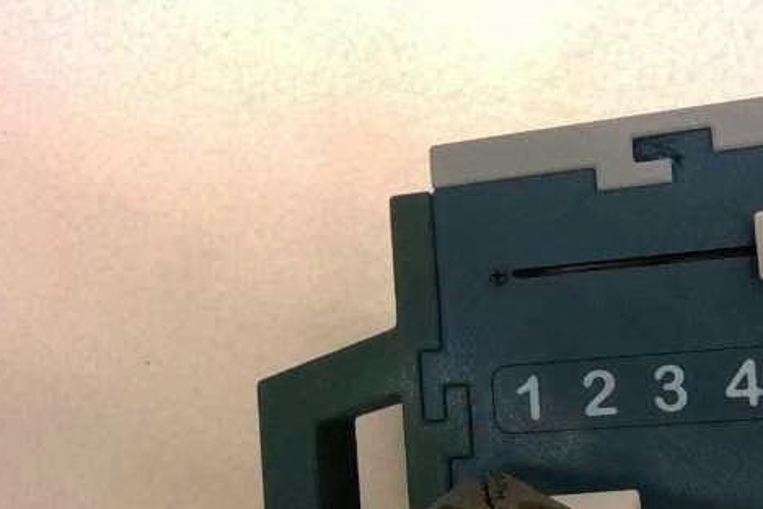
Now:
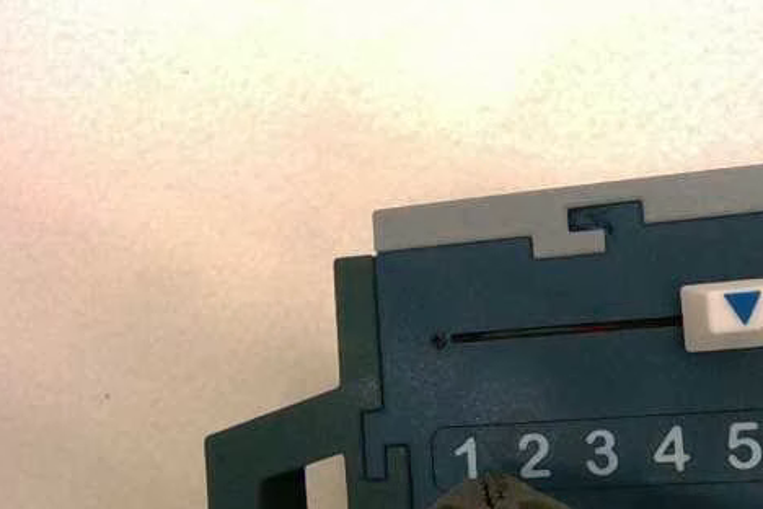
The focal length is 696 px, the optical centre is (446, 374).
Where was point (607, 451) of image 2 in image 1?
[676, 386]
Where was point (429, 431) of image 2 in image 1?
[490, 370]
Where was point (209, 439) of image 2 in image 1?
[261, 385]
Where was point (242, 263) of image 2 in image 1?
[283, 226]
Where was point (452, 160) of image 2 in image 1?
[497, 117]
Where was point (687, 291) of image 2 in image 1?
[762, 216]
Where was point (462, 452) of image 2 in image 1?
[524, 391]
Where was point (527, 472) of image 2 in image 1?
[592, 410]
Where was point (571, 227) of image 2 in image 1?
[637, 157]
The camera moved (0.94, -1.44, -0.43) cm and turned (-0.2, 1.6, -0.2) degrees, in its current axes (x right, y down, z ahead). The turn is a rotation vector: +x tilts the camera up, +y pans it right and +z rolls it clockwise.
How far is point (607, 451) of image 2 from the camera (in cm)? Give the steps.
Same point in image 1: (676, 386)
Lens distortion: small
Without the rotation = (676, 386) rotated by (0.2, -1.6, 0.2) degrees = (655, 384)
Parallax in y = 384 − 451 = -67 px
Pixels from centre = 384 − 374 = 10 px
Depth = (focal length × move down − pixels from centre × move ahead) / parallax = (696 × (-1.44) − 10 × (-0.43)) / (-67) = (-1002.24 − (-4.3)) / (-67) = -997.94 / (-67) = 14.9 cm
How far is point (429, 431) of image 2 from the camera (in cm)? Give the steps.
Same point in image 1: (490, 370)
Lens distortion: small
Without the rotation = (490, 370) rotated by (0.2, -1.6, 0.2) degrees = (471, 368)
Parallax in y = 368 − 431 = -63 px
Pixels from centre = 368 − 374 = -6 px
Depth = (focal length × move down − pixels from centre × move ahead) / parallax = (696 × (-1.44) − (-6) × (-0.43)) / (-63) = (-1002.24 − 2.58) / (-63) = -1004.82 / (-63) = 15.9 cm
